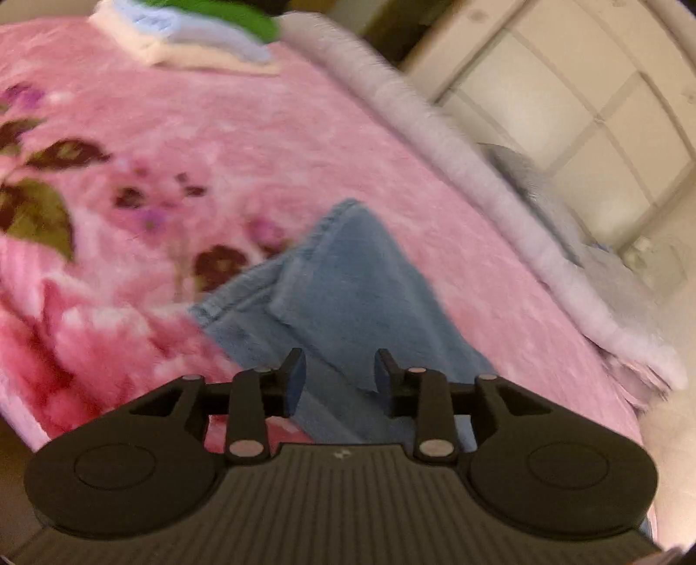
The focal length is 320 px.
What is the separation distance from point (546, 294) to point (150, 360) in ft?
2.807

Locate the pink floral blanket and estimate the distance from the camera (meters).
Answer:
(217, 130), 0.305 meters

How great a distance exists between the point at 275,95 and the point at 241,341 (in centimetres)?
43.2

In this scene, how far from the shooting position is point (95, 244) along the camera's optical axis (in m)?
0.154

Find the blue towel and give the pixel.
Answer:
(348, 283)

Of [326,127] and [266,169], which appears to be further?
[326,127]

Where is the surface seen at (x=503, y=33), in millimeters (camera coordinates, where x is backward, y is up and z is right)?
(-1415, 1538, 993)

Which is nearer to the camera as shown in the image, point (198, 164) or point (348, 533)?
point (348, 533)

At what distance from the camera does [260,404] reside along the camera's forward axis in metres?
0.079

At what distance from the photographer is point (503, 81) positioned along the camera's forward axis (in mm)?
1604

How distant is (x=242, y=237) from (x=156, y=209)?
0.231 feet

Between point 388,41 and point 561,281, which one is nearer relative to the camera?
point 561,281

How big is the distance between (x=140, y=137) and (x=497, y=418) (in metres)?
0.320

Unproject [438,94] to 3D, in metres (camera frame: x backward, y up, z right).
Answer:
(-1.772, 1.171, 0.587)

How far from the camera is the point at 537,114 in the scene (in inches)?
63.93

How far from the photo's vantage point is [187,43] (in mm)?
320

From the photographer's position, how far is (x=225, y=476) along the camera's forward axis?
0.169 ft

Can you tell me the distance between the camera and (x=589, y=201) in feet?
5.711

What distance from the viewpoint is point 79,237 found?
149mm
